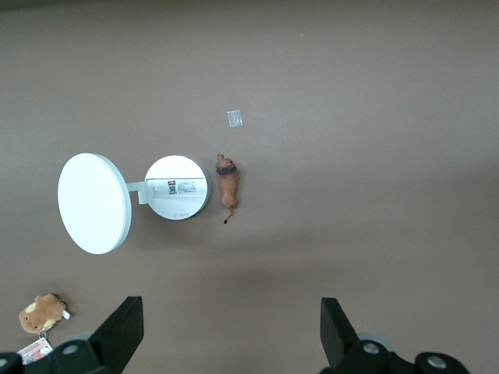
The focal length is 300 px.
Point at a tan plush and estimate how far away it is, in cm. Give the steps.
Position in the image: (43, 312)
Edge pixels: (32, 303), (53, 326)
Span in the image = √((53 - 32)² + (326 - 303)²) = 31 px
Real span ≈ 6.0 cm
Depth = focal length × real span / span in the image = 300 × 6.0 / 31 = 58.1 cm
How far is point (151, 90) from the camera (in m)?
0.569
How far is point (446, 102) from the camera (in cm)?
53.8
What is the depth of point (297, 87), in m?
0.552
